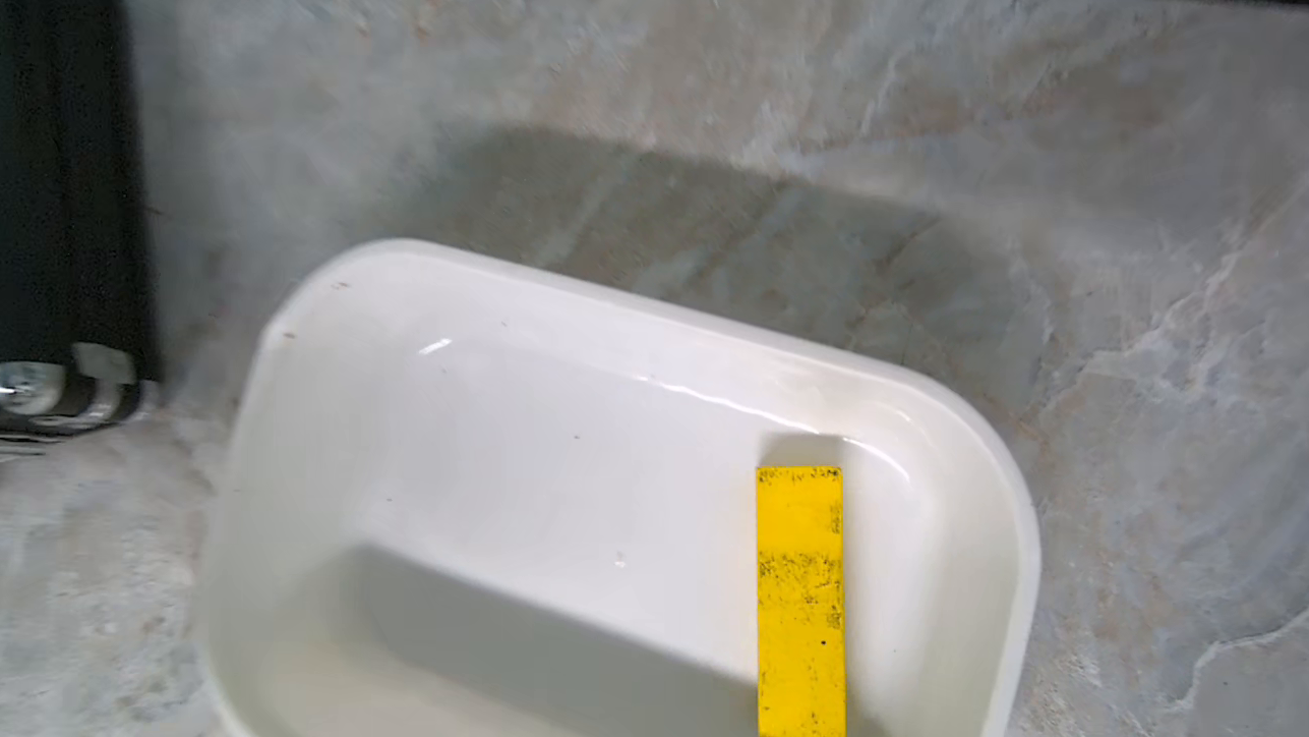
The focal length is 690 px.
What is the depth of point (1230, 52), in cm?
25.2
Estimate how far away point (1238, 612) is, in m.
0.236
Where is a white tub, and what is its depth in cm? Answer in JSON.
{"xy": [554, 516], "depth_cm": 27.2}
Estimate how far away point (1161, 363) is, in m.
0.246
